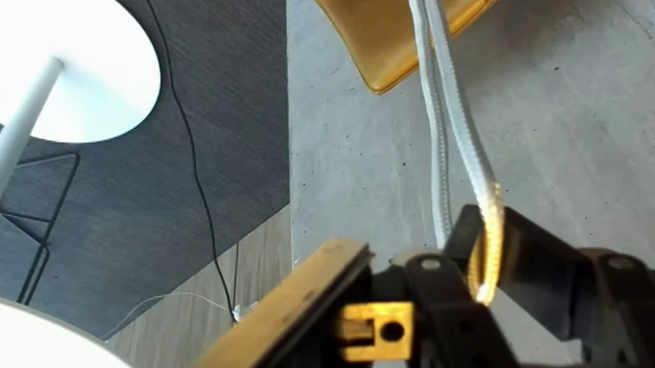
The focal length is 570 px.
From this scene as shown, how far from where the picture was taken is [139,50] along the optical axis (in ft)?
5.463

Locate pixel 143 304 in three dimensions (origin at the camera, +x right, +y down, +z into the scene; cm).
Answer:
(-77.3, 51.2, 251.1)

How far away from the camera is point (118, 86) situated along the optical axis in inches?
68.65

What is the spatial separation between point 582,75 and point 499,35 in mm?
170

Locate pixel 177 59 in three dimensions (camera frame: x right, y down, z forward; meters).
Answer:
(-0.431, -0.361, 1.703)

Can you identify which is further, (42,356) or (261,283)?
(261,283)

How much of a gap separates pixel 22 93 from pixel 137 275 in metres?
1.000

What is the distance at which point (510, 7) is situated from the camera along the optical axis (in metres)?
0.789

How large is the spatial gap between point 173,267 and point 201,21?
1.103m

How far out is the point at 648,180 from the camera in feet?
1.726

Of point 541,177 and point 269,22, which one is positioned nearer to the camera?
point 541,177

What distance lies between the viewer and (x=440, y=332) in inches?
3.76

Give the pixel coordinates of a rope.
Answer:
[457, 107]

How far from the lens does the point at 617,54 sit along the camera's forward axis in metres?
0.619

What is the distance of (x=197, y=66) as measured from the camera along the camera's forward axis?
172.1cm

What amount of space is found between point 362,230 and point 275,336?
697mm

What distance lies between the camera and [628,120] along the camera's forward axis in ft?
1.876

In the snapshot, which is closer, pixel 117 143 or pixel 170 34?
pixel 170 34
